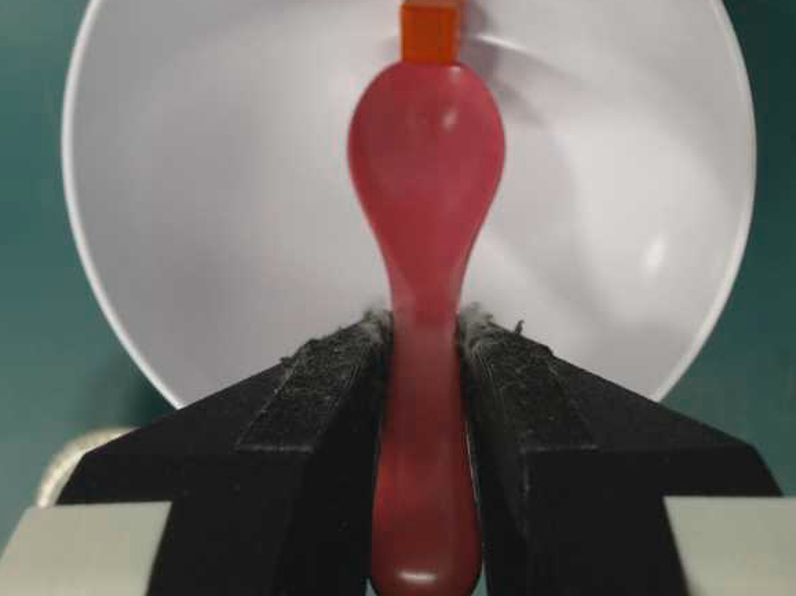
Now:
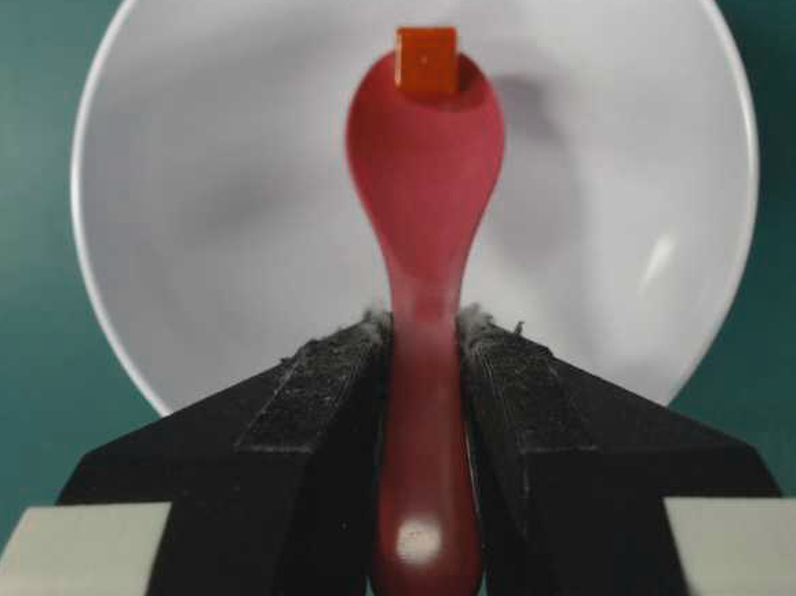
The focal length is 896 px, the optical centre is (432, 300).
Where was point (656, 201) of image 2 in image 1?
[654, 211]
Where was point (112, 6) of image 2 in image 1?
out of view
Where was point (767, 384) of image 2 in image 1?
[737, 365]
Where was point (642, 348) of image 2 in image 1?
[612, 368]
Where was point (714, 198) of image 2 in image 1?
[707, 239]
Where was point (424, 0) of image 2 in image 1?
out of view
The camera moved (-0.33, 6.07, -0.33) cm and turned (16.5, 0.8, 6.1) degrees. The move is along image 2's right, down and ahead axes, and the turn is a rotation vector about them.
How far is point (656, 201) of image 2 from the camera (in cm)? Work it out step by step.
In image 1: (654, 211)
Lens distortion: small
With the camera's turn undone = (654, 211) rotated by (-16.5, -0.8, -6.1) degrees = (646, 448)
Parallax in y = 448 - 201 = 247 px
Pixels from centre = 448 - 300 = 148 px
Depth = (focal length · move down - pixels from centre · move ahead) / parallax = (896 · 6.07 - 148 · (-0.33)) / 247 = (5438.72 - (-48.84)) / 247 = 5487.56 / 247 = 22.2 cm
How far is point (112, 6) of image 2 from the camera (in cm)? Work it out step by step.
In image 1: out of view, so can't triangulate
Estimated depth ≈ 28.1 cm
